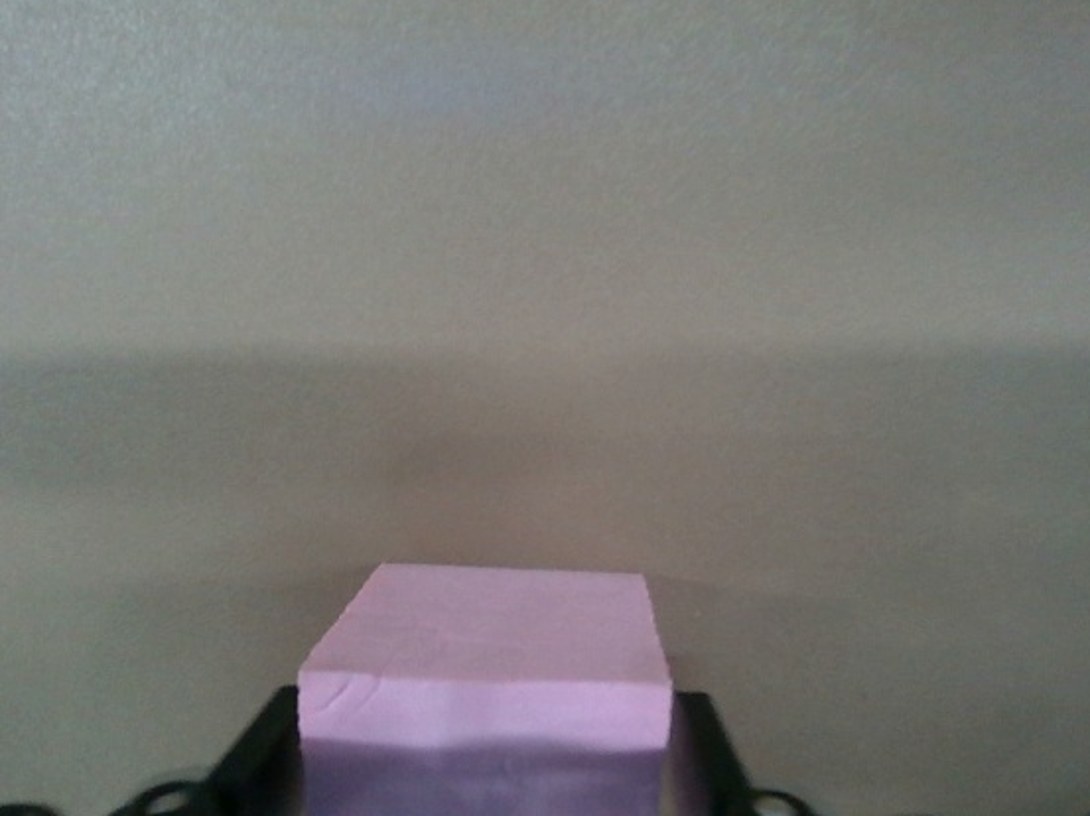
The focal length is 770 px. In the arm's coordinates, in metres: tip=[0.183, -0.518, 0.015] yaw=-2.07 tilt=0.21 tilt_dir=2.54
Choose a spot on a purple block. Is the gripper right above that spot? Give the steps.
Purple block: at (485, 710)
Going straight down, the gripper lands at: (494, 742)
Gap right in the picture ≈ 0.002 m
Gap up in the picture ≈ 0.032 m
Picture right, in the arm's axes = (cos(yaw), sin(yaw)) = (cos(-2.07), sin(-2.07)) = (-0.479, -0.878)
Picture up, in the arm's axes = (-sin(yaw), cos(yaw)) = (0.878, -0.479)
Move = gap right × picture right + gap up × picture up = 0.002 × (-0.479, -0.878) + 0.032 × (0.878, -0.479) = (0.027, -0.017) m
Goal = tip + move = (0.183, -0.518) + (0.027, -0.017) = (0.210, -0.535) m
Distance to move = √(0.027² + (-0.017)²) = 0.032 m
Lined up (within 0.02 m)? 0.032 ≥ 0.02, so no
